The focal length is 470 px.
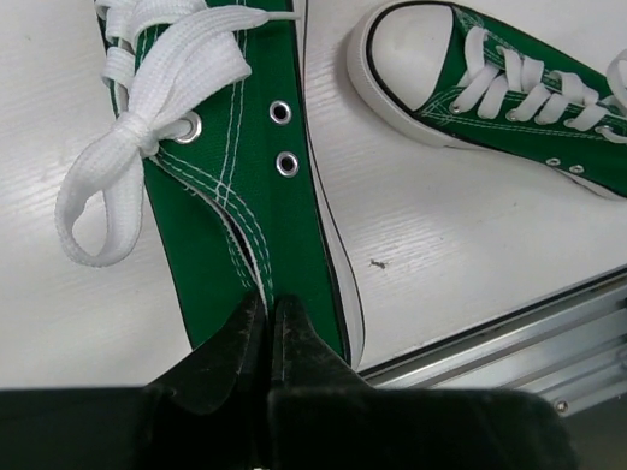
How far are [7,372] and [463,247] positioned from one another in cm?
34.6

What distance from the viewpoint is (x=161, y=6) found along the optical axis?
137 mm

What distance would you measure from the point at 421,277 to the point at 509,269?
2.80 inches

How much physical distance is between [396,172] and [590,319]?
0.201 meters

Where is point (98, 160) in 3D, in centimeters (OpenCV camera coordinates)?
(-5.8, -2.0, 12.4)

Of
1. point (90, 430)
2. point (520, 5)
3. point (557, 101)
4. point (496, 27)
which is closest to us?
point (90, 430)

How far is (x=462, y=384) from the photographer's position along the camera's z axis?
37.4cm

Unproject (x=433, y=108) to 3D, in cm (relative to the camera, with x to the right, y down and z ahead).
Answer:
(7.6, -8.0, 30.6)

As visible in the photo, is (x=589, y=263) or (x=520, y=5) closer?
(x=520, y=5)

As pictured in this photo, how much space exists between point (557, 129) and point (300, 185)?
21.7 centimetres

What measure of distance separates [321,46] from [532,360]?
292mm

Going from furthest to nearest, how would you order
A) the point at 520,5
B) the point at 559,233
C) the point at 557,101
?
the point at 559,233
the point at 520,5
the point at 557,101

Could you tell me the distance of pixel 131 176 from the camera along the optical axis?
0.430 ft

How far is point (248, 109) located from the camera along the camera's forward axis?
146 mm

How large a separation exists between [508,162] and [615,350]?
183mm

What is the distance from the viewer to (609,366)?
39.3 cm

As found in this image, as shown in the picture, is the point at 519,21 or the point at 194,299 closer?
the point at 194,299

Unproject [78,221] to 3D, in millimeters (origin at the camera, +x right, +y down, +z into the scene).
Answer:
(-162, -9, 316)

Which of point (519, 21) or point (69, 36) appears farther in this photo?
point (519, 21)

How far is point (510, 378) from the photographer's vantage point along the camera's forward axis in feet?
1.248

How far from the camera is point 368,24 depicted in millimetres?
299

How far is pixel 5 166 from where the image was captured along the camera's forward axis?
30.5 cm

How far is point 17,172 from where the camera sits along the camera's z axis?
30.7 centimetres
